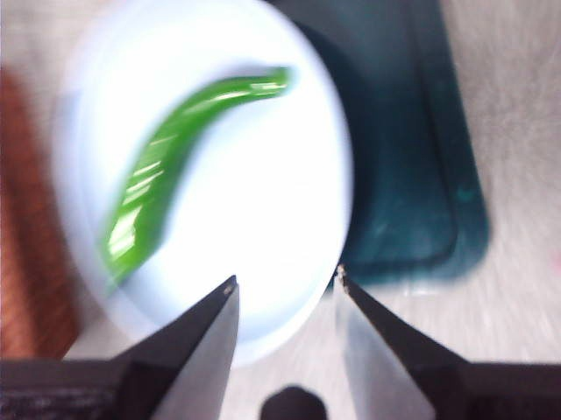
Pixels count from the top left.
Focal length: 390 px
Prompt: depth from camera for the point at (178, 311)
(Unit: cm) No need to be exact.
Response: It's roughly 25 centimeters from the lens.

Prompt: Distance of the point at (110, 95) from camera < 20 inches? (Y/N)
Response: Y.

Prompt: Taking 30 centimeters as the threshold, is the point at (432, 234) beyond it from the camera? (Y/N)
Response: N.

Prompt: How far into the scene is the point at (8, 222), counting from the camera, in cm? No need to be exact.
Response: Looks like 27 centimeters.

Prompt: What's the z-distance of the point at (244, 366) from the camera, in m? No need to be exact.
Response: That's 0.25 meters.

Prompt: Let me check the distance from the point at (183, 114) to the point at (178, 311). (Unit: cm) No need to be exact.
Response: Straight line: 12 centimeters.

